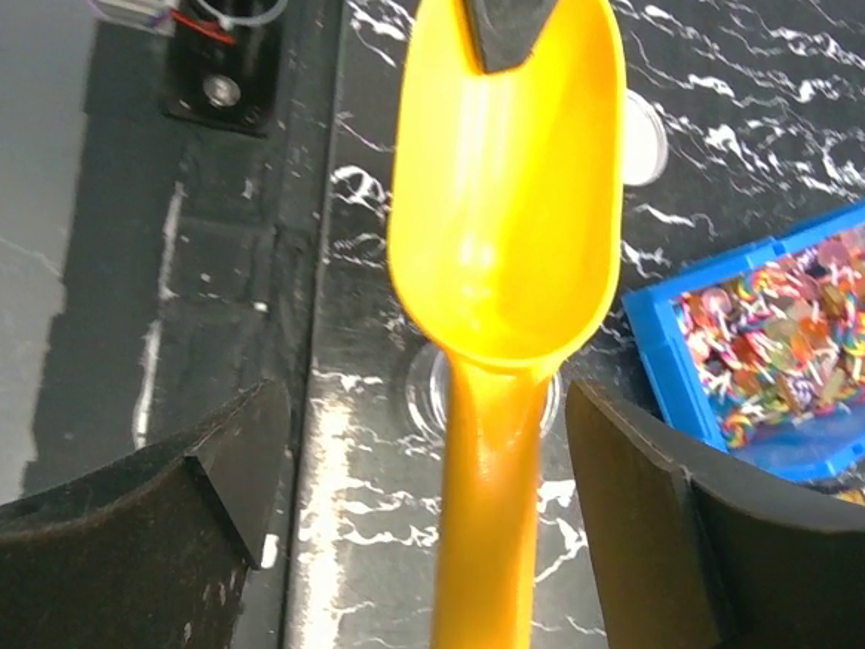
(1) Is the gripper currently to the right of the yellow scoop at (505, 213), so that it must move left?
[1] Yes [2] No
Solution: 2
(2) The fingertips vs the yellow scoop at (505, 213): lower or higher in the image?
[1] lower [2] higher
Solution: 1
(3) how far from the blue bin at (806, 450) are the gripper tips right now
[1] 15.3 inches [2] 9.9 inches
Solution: 1
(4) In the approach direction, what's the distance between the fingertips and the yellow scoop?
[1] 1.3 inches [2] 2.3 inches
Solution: 2
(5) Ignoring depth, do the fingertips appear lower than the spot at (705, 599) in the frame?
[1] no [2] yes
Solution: 1
